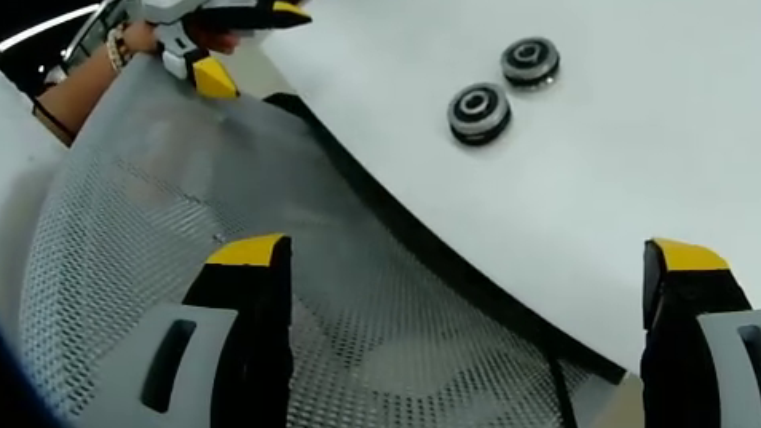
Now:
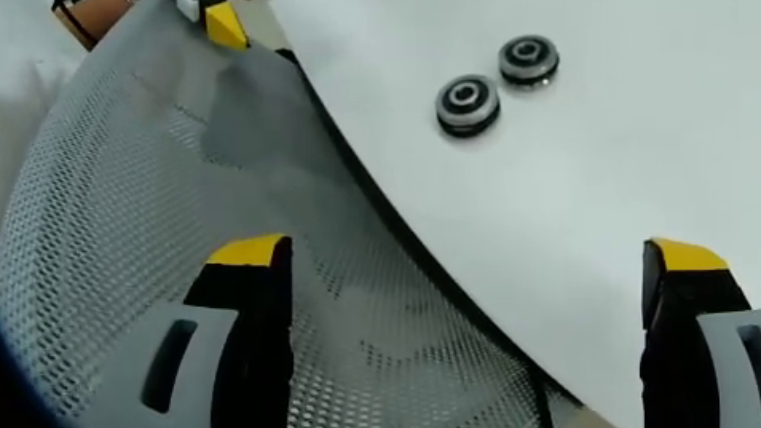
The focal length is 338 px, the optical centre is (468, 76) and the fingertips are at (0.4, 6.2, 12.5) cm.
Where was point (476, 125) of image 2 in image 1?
[489, 132]
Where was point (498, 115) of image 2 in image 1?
[510, 119]
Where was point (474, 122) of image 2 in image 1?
[487, 129]
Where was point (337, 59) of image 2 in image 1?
[331, 91]
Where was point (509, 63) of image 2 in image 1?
[512, 66]
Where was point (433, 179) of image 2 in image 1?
[454, 189]
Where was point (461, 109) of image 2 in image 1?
[473, 117]
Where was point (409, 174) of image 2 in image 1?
[430, 188]
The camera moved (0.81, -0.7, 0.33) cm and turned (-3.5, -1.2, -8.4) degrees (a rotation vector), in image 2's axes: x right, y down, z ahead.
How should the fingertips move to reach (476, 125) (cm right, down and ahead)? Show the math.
In image 1: (489, 132)
Lens distortion: small
With the camera's turn undone = (489, 132) rotated by (3.5, 1.2, 8.4) degrees = (489, 114)
Disparity in x = 489 - 476 = 13 px
Pixels from centre = 489 - 468 = 21 px
Depth = (focal length * move right - pixels from centre * move ahead) / disparity = (338 * 0.81 - 21 * 0.33) / 13 = (273.78 - 6.93) / 13 = 266.85 / 13 = 20.5 cm
Right of the camera = (x - centre x) * depth / focal length = (476 - 468) * 20.5 / 338 = 0.5 cm
Down from the camera = (y - centre y) * depth / focal length = (125 - 76) * 20.5 / 338 = 3.0 cm
Offset = (right, down, depth) - fingertips = (0.5, 3.0, 20.5) - (0.4, 6.2, 12.5) = (0.1, -3.2, 8.0) cm
Would closing now pinch that exact spot? no
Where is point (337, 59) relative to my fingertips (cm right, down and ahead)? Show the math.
In image 1: (331, 91)
Lens distortion: small
With the camera's turn undone = (331, 91) rotated by (3.5, 1.2, 8.4) degrees = (340, 51)
Disparity in y = 51 - 59 = -8 px, too small to triangulate
Depth by eye ≈ 32.4 cm
Right of the camera ≈ -13.3 cm
Down from the camera ≈ -1.6 cm
Offset = (right, down, depth) - fingertips = (-13.3, -1.6, 32.4) - (0.4, 6.2, 12.5) = (-13.7, -7.8, 19.9) cm
Would closing now pinch that exact spot? no
